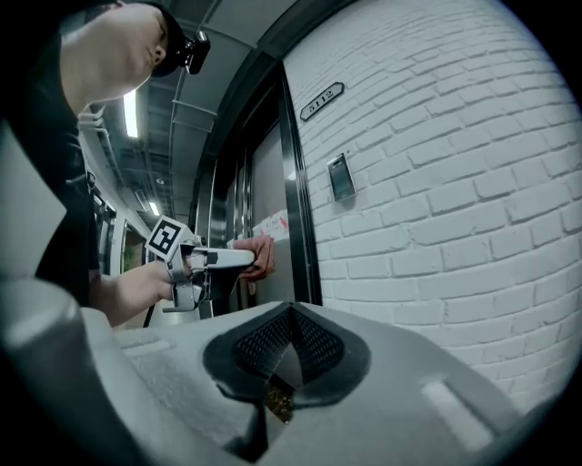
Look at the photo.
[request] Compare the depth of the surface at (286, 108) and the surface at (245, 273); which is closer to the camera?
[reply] The surface at (245, 273)
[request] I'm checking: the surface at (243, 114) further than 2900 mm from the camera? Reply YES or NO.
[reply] NO
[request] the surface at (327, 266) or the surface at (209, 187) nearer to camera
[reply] The surface at (327, 266)
